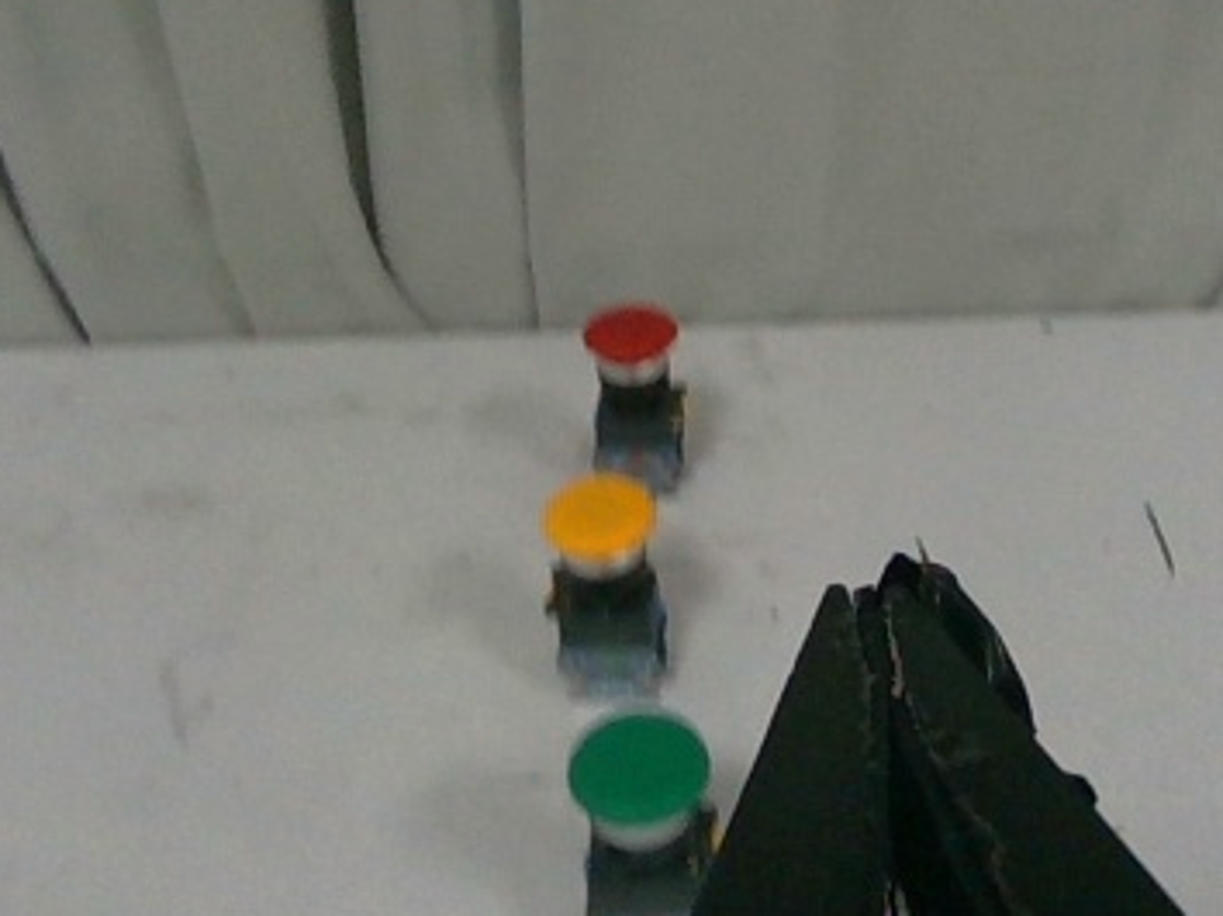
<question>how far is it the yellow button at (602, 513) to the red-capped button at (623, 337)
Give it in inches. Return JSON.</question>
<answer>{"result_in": 4.4}</answer>
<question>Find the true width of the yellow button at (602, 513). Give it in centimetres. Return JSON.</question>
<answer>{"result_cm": 3.6}</answer>
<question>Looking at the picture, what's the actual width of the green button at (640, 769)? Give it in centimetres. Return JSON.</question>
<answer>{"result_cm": 3.7}</answer>
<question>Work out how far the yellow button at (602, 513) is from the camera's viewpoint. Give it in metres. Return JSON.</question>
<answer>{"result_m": 0.452}</answer>
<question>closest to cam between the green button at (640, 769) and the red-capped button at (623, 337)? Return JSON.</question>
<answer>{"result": "green button"}</answer>
